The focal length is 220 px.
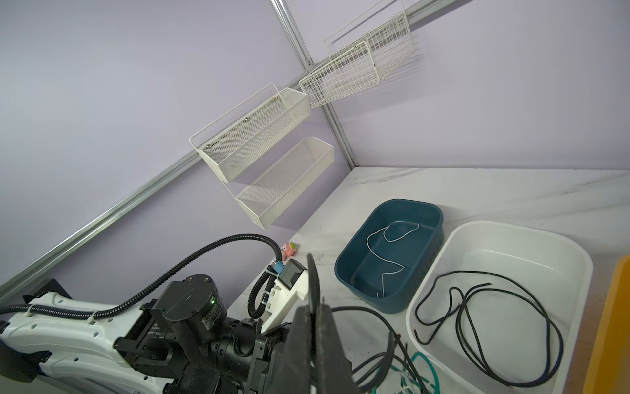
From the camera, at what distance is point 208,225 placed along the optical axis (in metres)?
0.673

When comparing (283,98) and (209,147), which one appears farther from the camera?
(283,98)

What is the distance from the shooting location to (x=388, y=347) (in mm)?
362

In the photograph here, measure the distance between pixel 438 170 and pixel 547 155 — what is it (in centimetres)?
22.3

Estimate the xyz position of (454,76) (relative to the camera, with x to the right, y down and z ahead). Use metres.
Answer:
(0.340, -0.251, 0.522)

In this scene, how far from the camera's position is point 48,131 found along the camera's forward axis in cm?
47.0

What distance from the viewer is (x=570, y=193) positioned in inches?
16.39

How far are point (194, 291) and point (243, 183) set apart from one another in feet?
1.607

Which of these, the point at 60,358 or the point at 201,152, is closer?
the point at 60,358

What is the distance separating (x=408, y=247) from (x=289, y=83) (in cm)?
62.0

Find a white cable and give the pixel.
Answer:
[396,240]

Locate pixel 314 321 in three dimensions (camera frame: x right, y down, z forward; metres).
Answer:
(0.001, 0.047, 0.085)

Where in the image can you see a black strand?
(361, 310)

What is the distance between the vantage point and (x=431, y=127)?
2.092 ft

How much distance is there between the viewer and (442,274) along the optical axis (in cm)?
38.6

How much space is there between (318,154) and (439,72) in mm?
413

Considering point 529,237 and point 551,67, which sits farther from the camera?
point 551,67

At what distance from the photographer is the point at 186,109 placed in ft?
1.995

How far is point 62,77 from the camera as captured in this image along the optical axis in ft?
1.547
